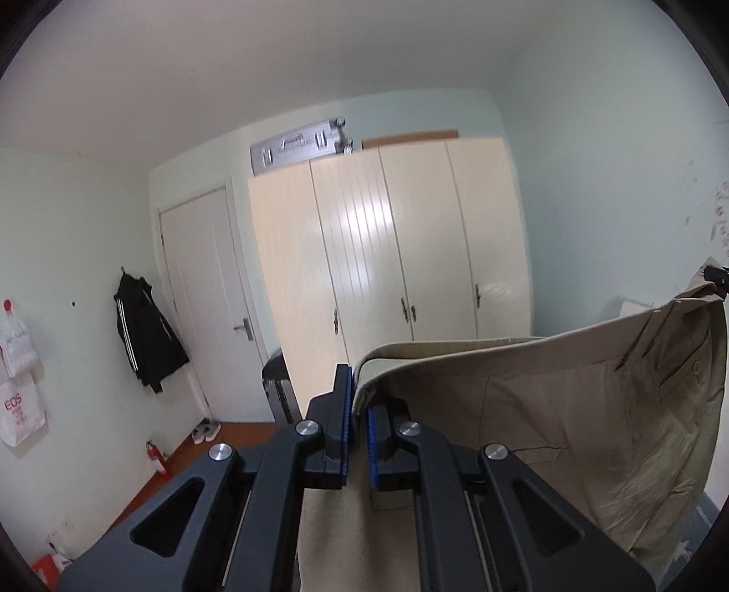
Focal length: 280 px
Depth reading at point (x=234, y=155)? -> 1.86m.
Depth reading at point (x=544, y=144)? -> 1.35m.
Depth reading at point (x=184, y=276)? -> 2.03m.
